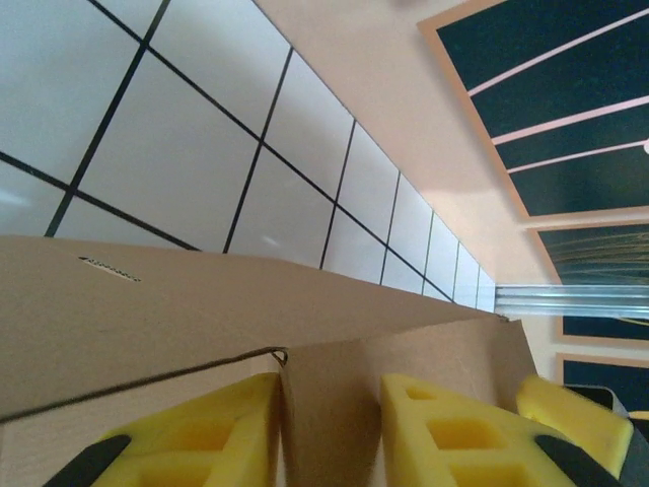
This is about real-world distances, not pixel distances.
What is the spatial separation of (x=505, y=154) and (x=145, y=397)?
0.389 meters

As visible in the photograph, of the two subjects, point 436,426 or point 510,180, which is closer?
point 436,426

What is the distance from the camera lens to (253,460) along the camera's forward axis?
2.43 inches

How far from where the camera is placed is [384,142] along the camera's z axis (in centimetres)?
43.6

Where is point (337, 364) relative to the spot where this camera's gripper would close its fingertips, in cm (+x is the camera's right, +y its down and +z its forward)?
(0.2, -0.6, 0.2)

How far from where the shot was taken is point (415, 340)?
0.403ft

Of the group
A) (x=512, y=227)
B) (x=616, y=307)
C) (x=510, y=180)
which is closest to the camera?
(x=510, y=180)

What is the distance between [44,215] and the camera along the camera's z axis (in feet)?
0.631

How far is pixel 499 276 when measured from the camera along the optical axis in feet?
2.364

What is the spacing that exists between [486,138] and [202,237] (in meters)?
0.295

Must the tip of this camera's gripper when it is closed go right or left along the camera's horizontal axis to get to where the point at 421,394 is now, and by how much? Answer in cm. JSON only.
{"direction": "right", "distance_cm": 1.8}

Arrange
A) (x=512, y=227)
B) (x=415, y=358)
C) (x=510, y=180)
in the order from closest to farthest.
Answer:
(x=415, y=358) < (x=510, y=180) < (x=512, y=227)

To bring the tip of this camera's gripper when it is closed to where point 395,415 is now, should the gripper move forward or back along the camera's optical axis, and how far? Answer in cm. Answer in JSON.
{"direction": "back", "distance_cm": 2.2}

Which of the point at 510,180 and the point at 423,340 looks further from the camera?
the point at 510,180

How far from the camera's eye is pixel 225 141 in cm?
28.0

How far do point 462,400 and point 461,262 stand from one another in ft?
1.898

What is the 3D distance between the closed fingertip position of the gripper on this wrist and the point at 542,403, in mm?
103

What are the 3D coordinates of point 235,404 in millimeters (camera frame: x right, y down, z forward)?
(-16, 29, 74)

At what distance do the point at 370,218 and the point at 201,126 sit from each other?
21.0 centimetres

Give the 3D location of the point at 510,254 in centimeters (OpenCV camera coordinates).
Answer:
(29.5, 1.3, 62.7)

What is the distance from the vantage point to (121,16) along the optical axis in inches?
8.91

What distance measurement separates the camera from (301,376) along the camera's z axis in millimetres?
87

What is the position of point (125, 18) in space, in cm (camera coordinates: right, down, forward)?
(-11.3, -13.0, 22.8)

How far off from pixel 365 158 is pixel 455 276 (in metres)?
0.274

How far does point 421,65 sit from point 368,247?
6.93 inches

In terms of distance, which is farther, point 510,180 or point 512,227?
point 512,227

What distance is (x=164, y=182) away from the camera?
0.243 metres
